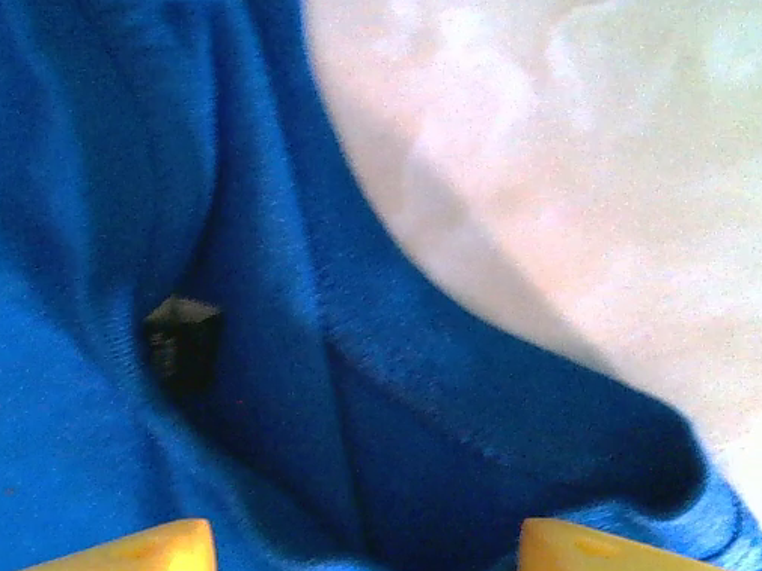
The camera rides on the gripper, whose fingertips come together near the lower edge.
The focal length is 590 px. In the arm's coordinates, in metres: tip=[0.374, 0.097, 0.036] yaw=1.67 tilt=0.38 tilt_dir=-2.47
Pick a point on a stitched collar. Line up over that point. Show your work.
Stitched collar: at (393, 395)
Going straight down, the gripper lands at: (390, 492)
Gap right in the image ≈ 0.001 m
Gap up in the image ≈ 0.019 m
Image right, in the arm's axes = (cos(yaw), sin(yaw)) = (cos(1.67), sin(1.67)) = (-0.099, 0.995)
Image up, in the arm's axes = (-sin(yaw), cos(yaw)) = (-0.995, -0.099)
Move = gap right × image right + gap up × image up = 0.001 × (-0.099, 0.995) + 0.019 × (-0.995, -0.099) = (-0.019, -0.001) m
Goal = tip + move = (0.374, 0.097) + (-0.019, -0.001) = (0.355, 0.096) m
Distance to move = √((-0.019)² + (-0.001)²) = 0.019 m
Lined up already (within 0.02 m)? 0.019 < 0.02, so yes
